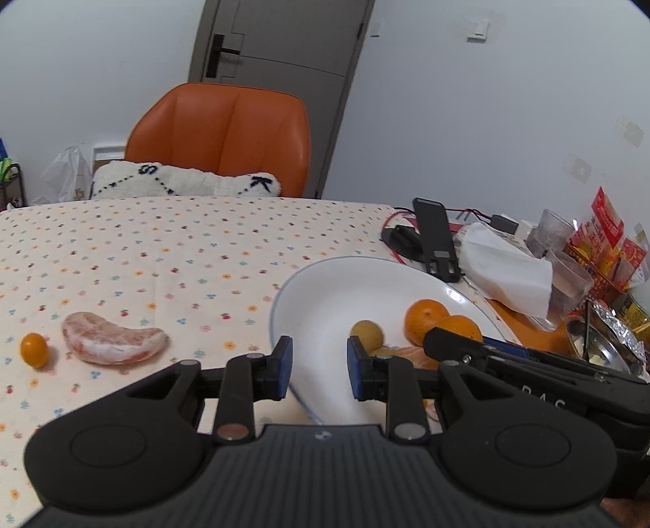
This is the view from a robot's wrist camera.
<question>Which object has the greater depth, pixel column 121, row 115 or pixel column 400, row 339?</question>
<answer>pixel column 121, row 115</answer>
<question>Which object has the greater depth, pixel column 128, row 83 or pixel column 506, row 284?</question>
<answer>pixel column 128, row 83</answer>
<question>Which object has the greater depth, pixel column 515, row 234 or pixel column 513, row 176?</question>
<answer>pixel column 513, row 176</answer>
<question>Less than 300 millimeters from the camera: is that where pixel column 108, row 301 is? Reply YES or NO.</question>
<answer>YES</answer>
